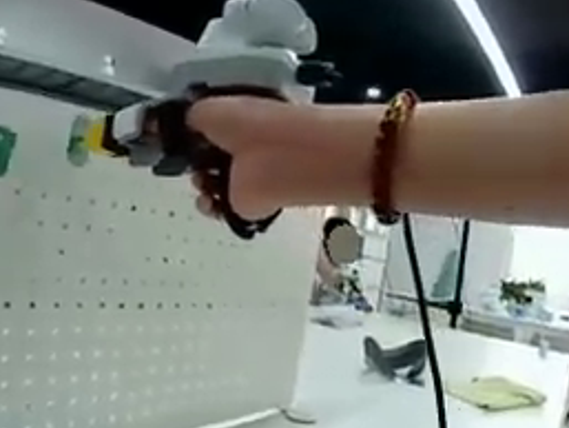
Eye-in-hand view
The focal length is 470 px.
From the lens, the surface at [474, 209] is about 199 millimeters away.
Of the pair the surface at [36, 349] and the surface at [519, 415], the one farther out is the surface at [519, 415].
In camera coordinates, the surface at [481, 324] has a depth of 3239 millimeters.
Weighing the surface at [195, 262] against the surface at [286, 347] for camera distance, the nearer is the surface at [195, 262].
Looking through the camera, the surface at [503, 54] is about 3050 millimeters away.
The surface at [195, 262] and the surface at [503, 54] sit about 3301 millimeters from each other.
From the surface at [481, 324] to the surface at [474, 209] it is 3444 millimeters.
